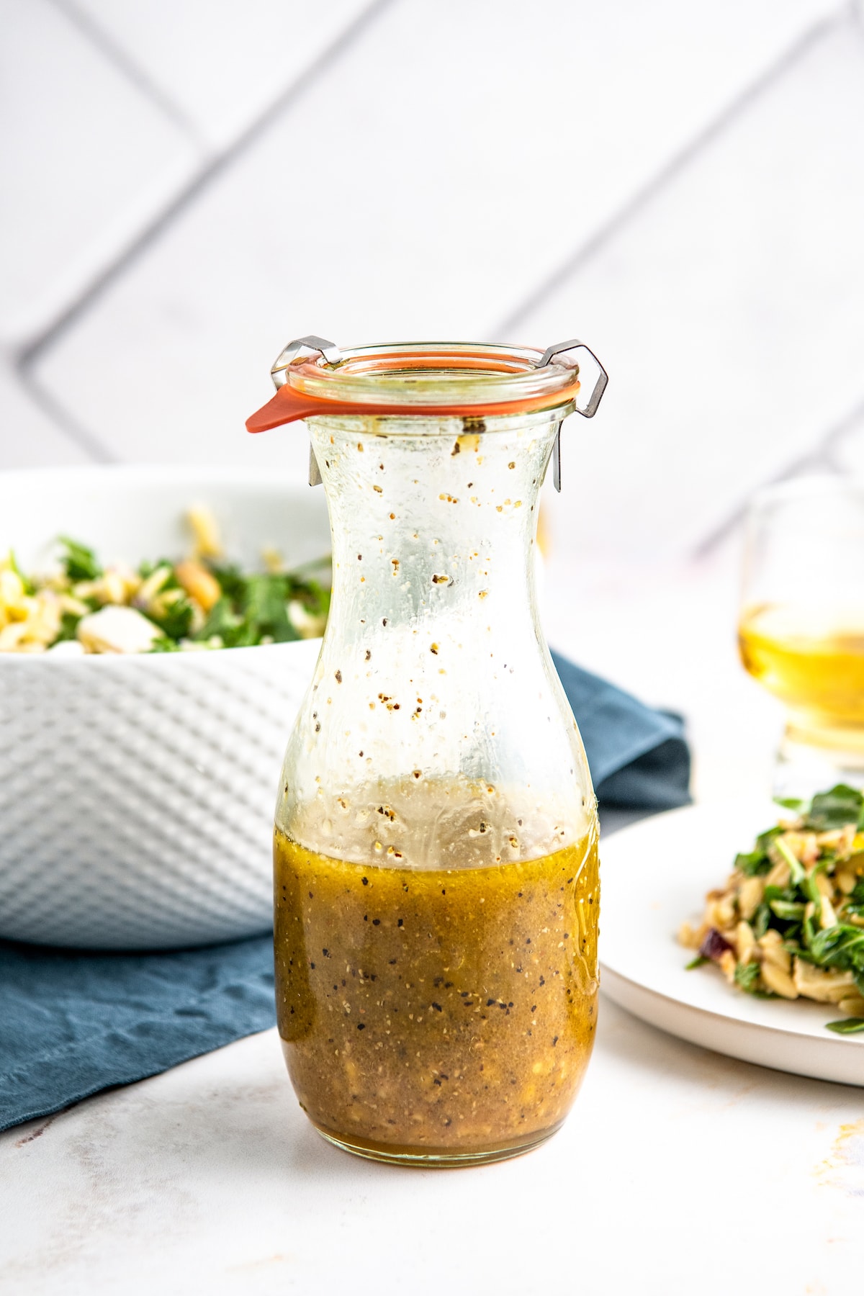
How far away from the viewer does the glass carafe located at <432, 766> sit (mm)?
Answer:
Its depth is about 470 millimeters.
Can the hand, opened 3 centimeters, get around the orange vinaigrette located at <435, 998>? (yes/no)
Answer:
no
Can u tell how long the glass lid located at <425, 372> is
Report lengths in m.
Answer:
It measures roughly 0.069 meters.
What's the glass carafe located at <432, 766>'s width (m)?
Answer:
0.069 meters
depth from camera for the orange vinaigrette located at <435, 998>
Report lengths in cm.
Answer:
I'd estimate 46.7 centimeters.
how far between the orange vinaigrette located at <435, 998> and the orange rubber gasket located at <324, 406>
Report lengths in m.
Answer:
It's about 0.135 meters.
